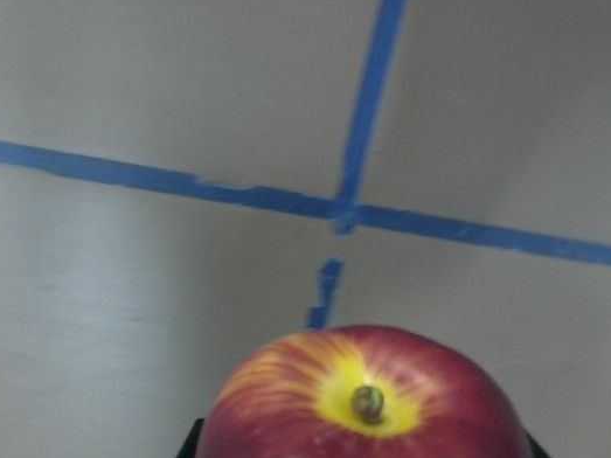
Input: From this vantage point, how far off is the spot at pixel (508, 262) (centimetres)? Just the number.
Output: 24.7
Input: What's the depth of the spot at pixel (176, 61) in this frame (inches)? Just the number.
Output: 8.2
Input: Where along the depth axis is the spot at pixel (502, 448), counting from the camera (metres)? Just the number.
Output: 0.120
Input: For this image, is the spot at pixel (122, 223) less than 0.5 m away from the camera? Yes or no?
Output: Yes.
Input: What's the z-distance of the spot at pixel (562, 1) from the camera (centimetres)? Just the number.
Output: 21.1
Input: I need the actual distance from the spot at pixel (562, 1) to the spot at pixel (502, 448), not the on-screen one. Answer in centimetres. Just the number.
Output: 17.5
